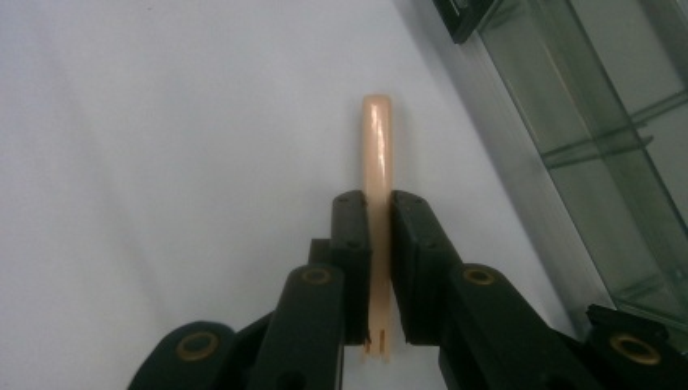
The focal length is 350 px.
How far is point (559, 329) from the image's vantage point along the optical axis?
11.3cm

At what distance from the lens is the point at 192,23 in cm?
12.5

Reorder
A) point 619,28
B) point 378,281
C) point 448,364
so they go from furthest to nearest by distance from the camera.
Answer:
point 619,28 > point 378,281 > point 448,364

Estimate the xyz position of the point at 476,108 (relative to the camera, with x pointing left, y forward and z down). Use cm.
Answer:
(-4.4, 11.7, -2.9)

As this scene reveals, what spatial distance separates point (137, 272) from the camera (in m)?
0.12

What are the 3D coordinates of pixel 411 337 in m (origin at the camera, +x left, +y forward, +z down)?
(-0.015, 0.076, 0.031)

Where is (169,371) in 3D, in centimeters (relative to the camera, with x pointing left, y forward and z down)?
(2.5, 5.1, 2.5)

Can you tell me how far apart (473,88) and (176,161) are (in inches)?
4.12

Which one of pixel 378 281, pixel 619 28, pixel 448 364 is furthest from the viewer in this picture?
pixel 619 28

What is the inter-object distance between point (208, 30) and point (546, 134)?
0.12m

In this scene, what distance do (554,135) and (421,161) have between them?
0.141 feet

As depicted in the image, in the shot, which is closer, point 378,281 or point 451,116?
point 378,281

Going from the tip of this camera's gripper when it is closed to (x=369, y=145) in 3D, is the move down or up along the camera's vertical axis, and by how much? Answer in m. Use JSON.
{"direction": "up", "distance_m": 0.019}

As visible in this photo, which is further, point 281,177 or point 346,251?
point 281,177

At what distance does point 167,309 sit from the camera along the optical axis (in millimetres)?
121

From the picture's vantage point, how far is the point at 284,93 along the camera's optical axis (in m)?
0.12

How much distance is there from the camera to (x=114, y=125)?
0.12 meters

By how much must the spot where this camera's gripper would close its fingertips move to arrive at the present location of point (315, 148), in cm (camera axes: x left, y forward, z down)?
(1.8, 0.8, -2.2)

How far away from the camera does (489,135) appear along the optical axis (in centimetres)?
11.7

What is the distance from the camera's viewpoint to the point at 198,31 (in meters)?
0.12

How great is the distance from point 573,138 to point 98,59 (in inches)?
6.52

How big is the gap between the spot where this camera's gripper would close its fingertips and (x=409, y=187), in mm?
17

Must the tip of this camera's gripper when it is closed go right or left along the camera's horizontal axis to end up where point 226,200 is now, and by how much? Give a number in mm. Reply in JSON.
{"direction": "left", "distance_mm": 49}

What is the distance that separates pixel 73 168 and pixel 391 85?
11.6 centimetres

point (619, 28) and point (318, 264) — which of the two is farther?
point (619, 28)

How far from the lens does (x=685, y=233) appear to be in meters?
0.08

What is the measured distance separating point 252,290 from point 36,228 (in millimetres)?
81
